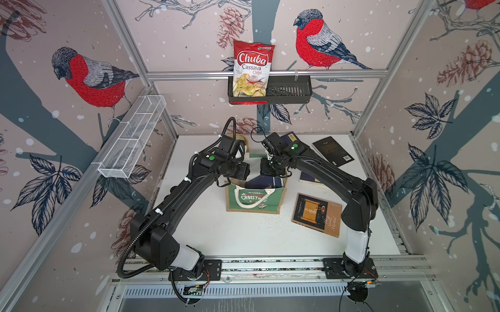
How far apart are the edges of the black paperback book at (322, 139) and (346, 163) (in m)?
0.20
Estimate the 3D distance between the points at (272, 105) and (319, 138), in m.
0.36
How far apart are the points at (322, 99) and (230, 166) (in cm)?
74.5
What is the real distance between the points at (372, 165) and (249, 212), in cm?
77.7
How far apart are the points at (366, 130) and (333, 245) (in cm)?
73.6
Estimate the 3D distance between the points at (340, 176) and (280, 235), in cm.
45.9
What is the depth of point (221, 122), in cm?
122.6
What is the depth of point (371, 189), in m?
0.49
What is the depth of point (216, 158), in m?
0.55
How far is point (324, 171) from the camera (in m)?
0.53
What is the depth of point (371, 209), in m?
0.52
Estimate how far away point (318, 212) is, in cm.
88.2
